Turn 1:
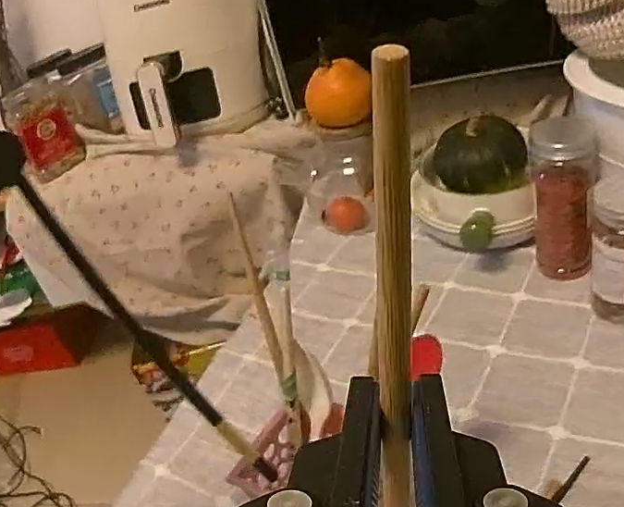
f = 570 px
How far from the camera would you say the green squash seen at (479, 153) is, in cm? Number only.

54.9

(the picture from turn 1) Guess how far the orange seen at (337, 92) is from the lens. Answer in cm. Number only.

57.5

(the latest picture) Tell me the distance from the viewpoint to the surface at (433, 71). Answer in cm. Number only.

66.0

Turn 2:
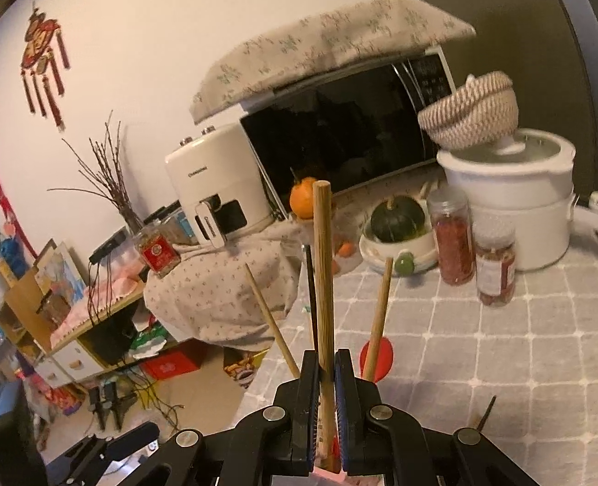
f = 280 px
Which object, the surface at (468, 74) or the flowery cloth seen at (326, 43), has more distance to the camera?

surface at (468, 74)

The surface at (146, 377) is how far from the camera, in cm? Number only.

97.8

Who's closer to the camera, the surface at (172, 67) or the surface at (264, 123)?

surface at (264, 123)

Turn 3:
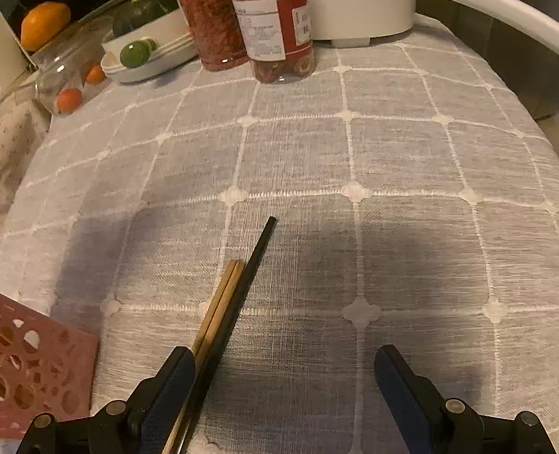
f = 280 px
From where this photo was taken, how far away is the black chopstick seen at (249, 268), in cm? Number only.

14.2

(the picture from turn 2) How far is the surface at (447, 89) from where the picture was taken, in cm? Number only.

48.3

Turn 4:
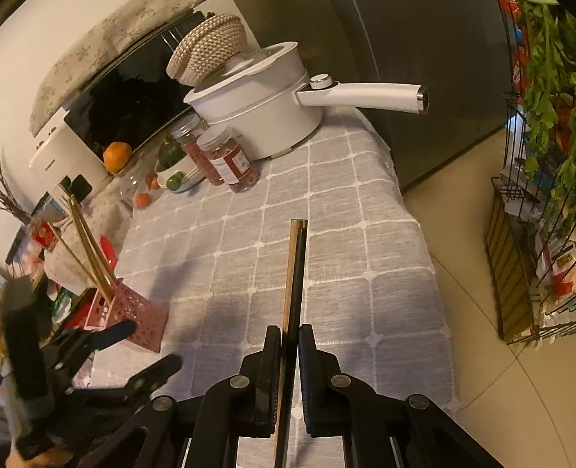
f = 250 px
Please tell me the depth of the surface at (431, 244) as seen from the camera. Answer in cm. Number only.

56.1

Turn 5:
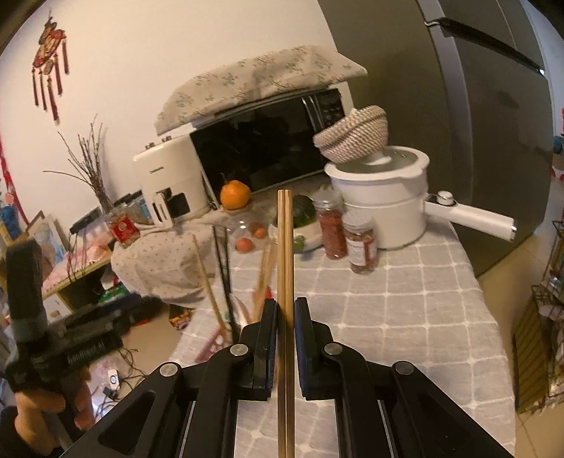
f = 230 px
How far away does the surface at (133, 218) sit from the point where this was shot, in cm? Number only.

75.2

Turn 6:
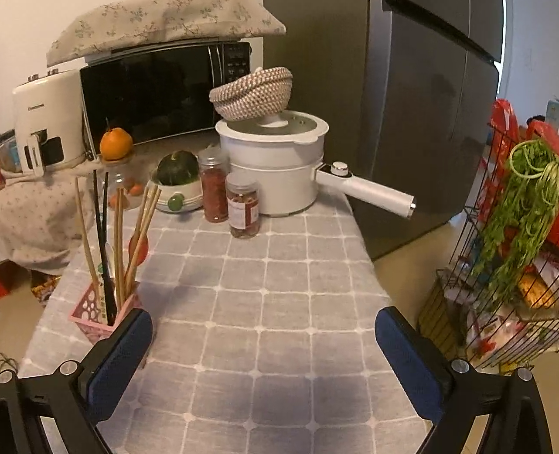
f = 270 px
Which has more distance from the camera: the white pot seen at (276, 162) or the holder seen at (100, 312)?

white pot

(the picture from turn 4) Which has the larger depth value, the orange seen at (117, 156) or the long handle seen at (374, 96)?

orange

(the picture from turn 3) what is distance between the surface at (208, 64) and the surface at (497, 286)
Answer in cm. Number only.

31.2

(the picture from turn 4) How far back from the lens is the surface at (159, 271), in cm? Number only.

40.6

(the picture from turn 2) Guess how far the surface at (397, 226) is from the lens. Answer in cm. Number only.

45.2

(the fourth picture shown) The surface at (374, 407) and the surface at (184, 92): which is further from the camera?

surface at (184, 92)

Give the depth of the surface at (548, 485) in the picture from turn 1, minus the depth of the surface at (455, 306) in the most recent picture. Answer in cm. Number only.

-13.8

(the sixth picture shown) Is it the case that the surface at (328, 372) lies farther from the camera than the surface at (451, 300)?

No.

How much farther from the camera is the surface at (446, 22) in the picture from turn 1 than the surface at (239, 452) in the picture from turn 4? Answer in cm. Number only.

44.3

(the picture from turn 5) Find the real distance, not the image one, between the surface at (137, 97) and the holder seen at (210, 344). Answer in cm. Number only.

100.3

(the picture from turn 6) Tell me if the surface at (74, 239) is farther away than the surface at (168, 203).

Yes.

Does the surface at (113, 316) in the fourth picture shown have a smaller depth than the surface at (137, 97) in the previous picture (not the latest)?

Yes.

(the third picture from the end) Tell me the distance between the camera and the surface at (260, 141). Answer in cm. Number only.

42.4

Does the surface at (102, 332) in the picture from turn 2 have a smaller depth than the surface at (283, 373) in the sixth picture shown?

No.

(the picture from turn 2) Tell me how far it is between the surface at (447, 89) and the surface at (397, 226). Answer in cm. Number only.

34.5

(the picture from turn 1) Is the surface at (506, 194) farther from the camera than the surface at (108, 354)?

No.

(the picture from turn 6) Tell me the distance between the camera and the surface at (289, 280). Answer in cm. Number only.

43.3

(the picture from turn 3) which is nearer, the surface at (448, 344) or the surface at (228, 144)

surface at (448, 344)

